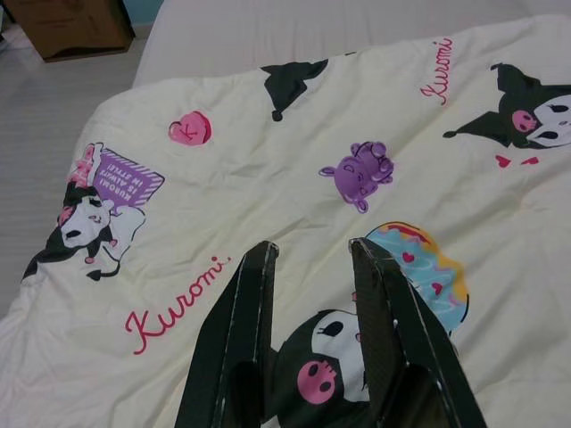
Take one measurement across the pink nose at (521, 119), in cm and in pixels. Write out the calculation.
True size ~ 3.6 cm
Opposite edges: (514, 112), (531, 129)
Size in pixels = sqrt((531 - 514)**2 + (129 - 112)**2) = 24 px
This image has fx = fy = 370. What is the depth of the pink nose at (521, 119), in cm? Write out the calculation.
Depth = focal length * true size / size in pixels = 370 * 3.6 / 24 = 55.5 cm
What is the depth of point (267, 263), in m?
0.095
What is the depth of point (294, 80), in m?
0.611
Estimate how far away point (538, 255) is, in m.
0.409
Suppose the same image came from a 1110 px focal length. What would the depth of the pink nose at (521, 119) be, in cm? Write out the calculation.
Depth = focal length * true size / size in pixels = 1110 * 3.6 / 24 = 166.5 cm
